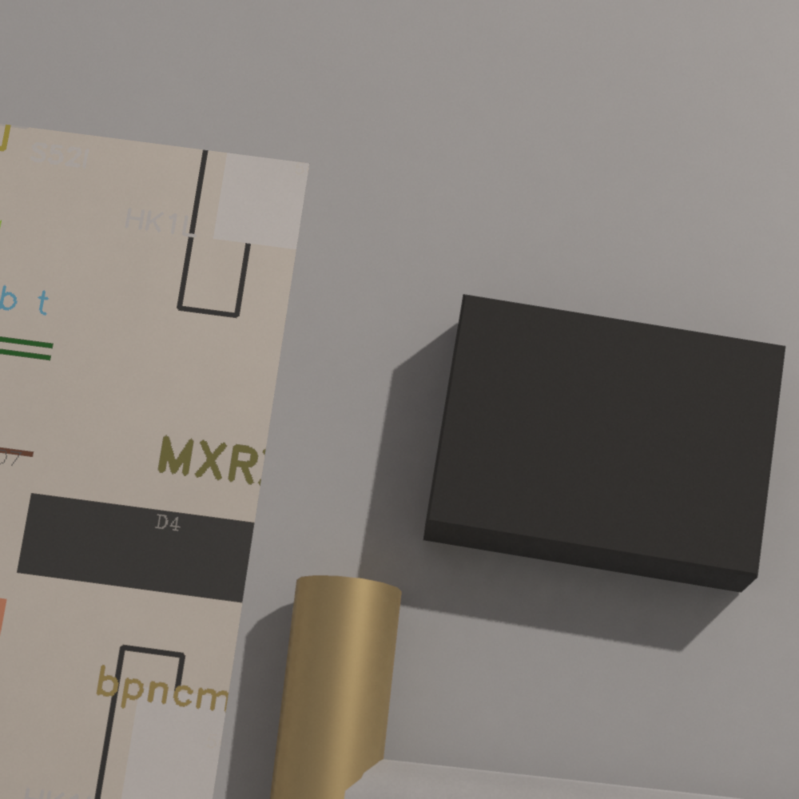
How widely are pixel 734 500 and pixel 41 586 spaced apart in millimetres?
180

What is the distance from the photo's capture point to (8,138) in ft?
1.857

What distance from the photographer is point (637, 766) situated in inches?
20.67

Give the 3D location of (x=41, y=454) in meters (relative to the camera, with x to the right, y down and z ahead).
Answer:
(-0.095, 0.015, 0.544)

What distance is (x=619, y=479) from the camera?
1.701 ft

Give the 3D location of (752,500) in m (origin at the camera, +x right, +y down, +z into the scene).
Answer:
(0.089, 0.026, 0.517)

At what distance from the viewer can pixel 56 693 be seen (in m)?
0.528

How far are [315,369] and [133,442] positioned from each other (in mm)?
52

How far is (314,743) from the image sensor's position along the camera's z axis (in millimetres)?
500

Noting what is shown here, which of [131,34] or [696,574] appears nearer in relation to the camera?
[696,574]

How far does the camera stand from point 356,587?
50.9cm

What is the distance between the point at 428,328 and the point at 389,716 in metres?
0.105

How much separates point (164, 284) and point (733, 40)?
0.174 metres

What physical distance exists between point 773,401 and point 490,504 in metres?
0.078

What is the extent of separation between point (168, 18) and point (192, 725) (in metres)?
0.197

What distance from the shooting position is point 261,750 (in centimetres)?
52.5

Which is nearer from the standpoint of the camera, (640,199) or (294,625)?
(294,625)

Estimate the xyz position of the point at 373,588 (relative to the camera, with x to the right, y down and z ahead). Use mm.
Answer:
(-6, 47, 511)

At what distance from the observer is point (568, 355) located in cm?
52.6

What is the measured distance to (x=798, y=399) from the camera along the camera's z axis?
1.806ft
